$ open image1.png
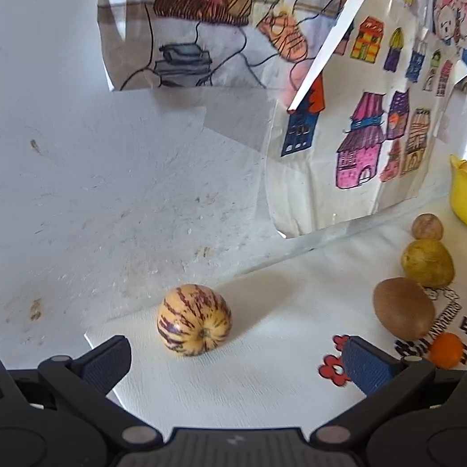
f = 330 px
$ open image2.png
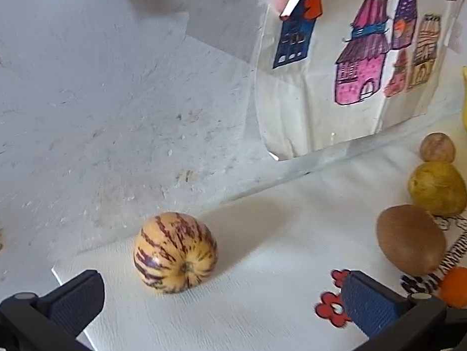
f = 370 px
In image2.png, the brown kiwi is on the right.
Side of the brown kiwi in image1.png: right.
